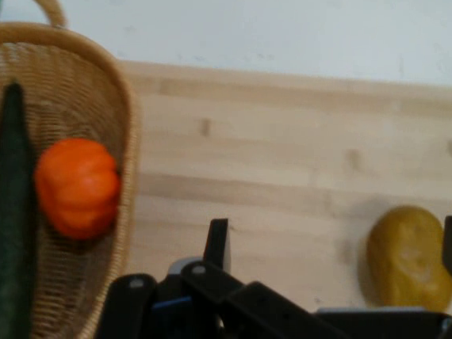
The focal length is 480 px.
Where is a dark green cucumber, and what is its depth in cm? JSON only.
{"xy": [14, 216], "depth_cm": 38.2}
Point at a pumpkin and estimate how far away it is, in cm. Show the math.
Location: (75, 176)
Endpoints: (76, 139), (76, 238)
Apparent span = 238 - 139 = 99 px
Real span ≈ 8.0 cm
Distance from the camera = focal length · real span / apparent span = 480 · 8.0 / 99 = 38.8 cm
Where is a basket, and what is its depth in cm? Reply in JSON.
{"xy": [79, 97], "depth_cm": 48.4}
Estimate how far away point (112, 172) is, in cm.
38.5
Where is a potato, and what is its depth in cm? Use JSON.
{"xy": [411, 276], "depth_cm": 36.2}
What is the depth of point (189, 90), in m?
0.520
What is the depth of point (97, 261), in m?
0.401
